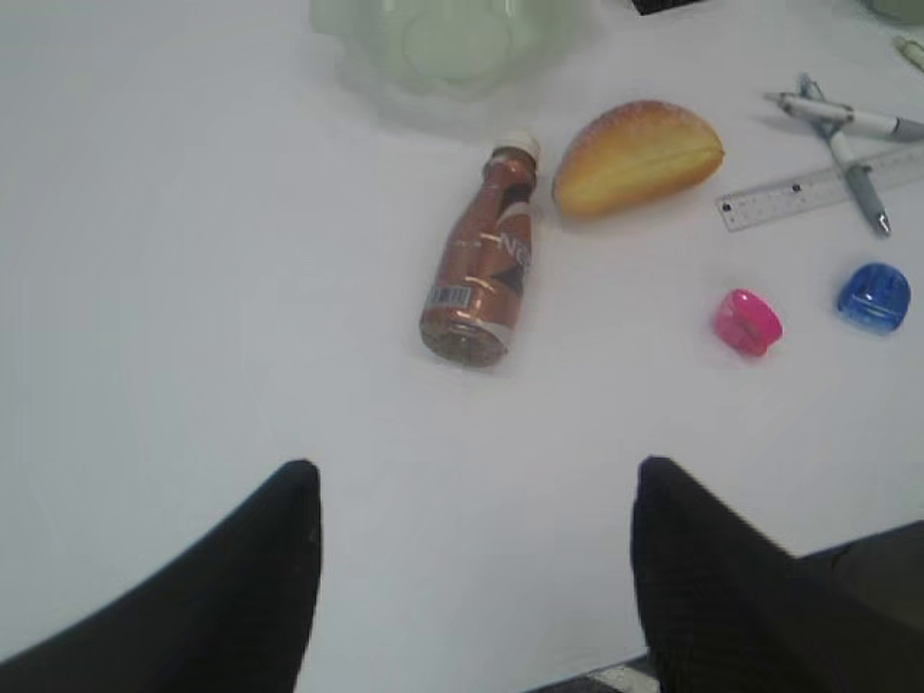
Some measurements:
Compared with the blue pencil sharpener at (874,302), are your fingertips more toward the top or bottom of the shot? bottom
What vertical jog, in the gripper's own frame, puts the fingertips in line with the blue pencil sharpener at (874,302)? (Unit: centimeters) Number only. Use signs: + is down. 7.7
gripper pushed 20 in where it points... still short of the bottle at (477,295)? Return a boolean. false
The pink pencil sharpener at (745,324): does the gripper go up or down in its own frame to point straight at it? down
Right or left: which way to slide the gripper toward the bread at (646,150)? right
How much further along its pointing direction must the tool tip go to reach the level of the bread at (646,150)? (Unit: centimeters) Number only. 36.9
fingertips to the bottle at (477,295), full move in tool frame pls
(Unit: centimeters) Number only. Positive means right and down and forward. [0.3, 6.1, 29.3]
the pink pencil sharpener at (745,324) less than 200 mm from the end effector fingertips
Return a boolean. false
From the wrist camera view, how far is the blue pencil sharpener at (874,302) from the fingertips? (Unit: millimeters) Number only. 419
